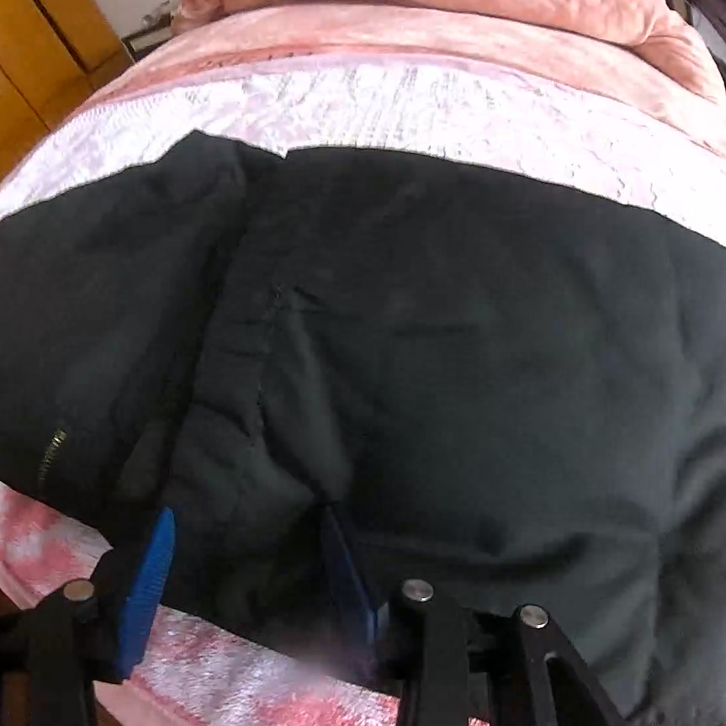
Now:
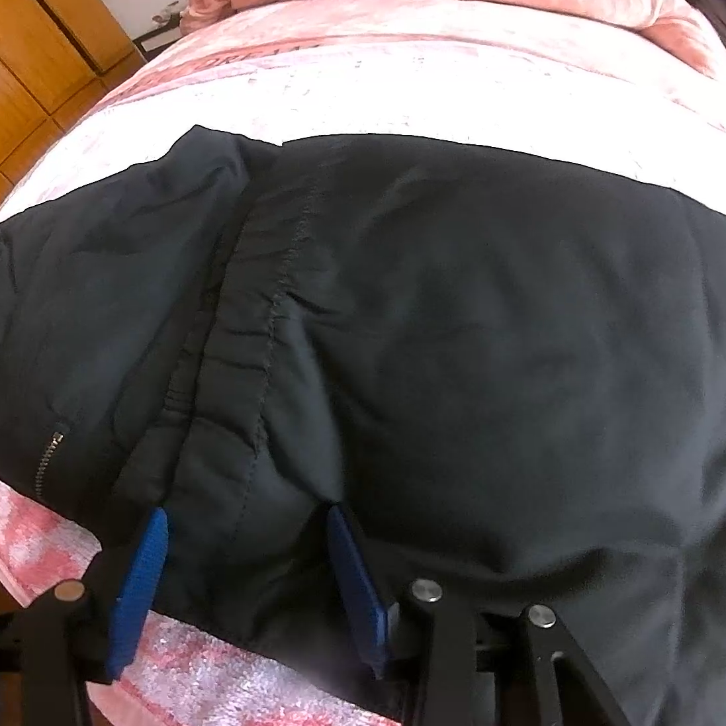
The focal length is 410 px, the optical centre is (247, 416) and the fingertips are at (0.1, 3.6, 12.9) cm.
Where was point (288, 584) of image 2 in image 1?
[287, 574]
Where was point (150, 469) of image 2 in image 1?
[149, 460]
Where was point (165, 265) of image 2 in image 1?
[169, 270]
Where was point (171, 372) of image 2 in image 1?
[171, 366]
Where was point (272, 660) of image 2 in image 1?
[281, 648]
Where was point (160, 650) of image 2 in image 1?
[168, 642]
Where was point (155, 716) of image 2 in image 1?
[165, 708]
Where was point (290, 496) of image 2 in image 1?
[286, 484]
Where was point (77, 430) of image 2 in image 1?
[78, 425]
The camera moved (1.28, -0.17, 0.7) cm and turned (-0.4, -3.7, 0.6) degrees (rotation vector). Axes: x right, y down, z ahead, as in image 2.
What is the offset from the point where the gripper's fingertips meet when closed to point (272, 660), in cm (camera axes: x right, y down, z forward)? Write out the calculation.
Match in image 1: (281, 648)
Lens distortion: large, but it has little effect on this depth
With the camera's turn undone = (281, 648) rotated by (0.4, 3.7, -0.6) degrees = (310, 645)
Shift in x = 310 - 272 = 38 px
Pixels from centre = 310 - 247 = 63 px
Depth = (focal length × move right - pixels from centre × move ahead) / shift = (410 × 1.28 - 63 × 0.7) / 38 = (524.8 - 44.1) / 38 = 480.7 / 38 = 12.7 cm
Right of the camera ≈ 0.9 cm
Down from the camera ≈ 8.7 cm
From the fingertips = (right, down, depth) - fingertips = (0.9, 8.7, 12.7) - (0.1, 3.6, 12.9) = (0.8, 5.1, -0.2) cm
Would the fingertips close on that exact spot? no
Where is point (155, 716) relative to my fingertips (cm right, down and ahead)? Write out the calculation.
Match in image 1: (165, 708)
Lens distortion: too large to triangulate
Estimated depth ≈ 11.8 cm
Right of the camera ≈ -3.4 cm
Down from the camera ≈ 11.0 cm
From the fingertips = (right, down, depth) - fingertips = (-3.4, 11.0, 11.8) - (0.1, 3.6, 12.9) = (-3.5, 7.4, -1.1) cm
Would the fingertips close on that exact spot? no
